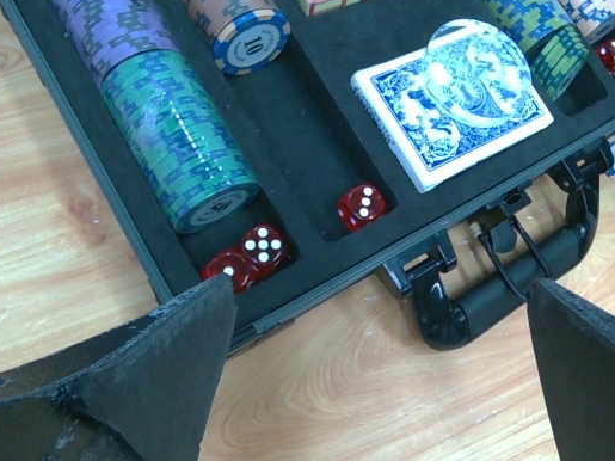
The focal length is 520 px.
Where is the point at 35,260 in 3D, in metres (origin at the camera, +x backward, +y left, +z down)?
(-0.257, 0.123, 0.014)

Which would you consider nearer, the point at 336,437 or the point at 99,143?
the point at 99,143

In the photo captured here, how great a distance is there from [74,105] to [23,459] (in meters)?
0.191

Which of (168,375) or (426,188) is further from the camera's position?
(426,188)

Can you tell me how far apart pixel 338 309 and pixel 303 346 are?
0.026 metres

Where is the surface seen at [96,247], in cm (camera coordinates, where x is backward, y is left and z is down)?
(-26.3, 9.9, 0.8)

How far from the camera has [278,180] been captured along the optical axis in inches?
9.07

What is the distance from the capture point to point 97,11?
0.226m

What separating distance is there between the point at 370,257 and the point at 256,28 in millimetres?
117

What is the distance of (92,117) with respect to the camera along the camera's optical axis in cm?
22.8

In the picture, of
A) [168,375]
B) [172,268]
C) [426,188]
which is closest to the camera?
[168,375]

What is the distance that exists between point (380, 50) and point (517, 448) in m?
0.220

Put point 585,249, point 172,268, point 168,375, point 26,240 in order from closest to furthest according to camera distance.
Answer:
point 168,375
point 172,268
point 26,240
point 585,249

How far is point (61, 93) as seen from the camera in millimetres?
230

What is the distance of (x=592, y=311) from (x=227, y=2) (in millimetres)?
201

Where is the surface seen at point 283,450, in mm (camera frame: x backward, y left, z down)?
(-245, 10, 103)

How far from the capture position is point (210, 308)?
132 mm

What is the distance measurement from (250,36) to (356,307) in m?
0.143

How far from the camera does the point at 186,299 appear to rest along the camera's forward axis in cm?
12.4

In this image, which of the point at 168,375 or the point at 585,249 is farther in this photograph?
the point at 585,249

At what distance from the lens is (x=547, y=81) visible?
26.8cm

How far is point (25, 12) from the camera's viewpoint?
0.786 feet

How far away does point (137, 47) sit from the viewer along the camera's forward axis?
0.728 ft
